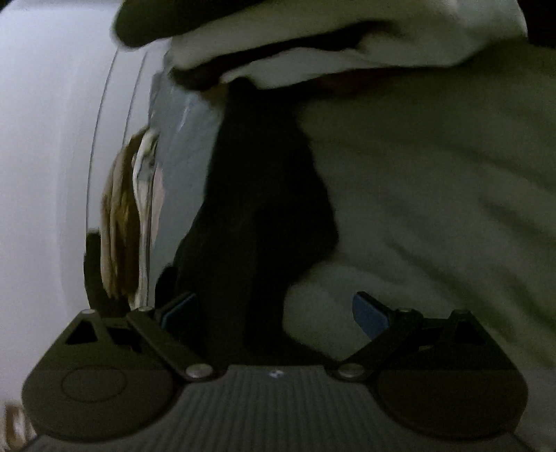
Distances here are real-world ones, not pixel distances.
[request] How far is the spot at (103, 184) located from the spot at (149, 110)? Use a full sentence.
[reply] The distance from the spot at (103, 184) to the spot at (149, 110) is 41.1 cm.
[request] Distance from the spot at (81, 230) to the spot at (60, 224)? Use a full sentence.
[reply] The distance from the spot at (60, 224) to the spot at (81, 230) is 13.0 cm.
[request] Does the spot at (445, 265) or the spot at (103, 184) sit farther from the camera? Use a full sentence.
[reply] Depth comparison of the spot at (445, 265) and the spot at (103, 184): the farther is the spot at (103, 184).
